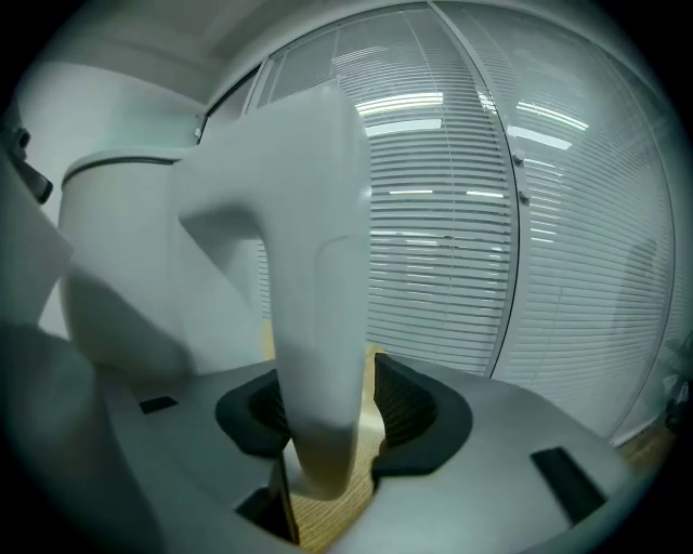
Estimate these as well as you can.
distance camera the point at (484,194)
(in m) Digits only.
0.357
What distance is the point at (481,225) from the camera at? (in m) Digits only.
0.367
Estimate depth: the point at (476,156). (in m) Digits only.
0.348
Give me the depth of the point at (470,256). (in m) Digits only.
0.387
Need depth of the point at (393,238) from the camera. (in m) Digits only.
0.482
From where this photo was taken, how far away is the point at (463,255)? (in m) Digits only.
0.395
Estimate depth: the point at (441,275). (in m) Digits only.
0.425
Estimate the true distance between the point at (476,156) and the point at (463,255). (in m) Digits only.
0.315
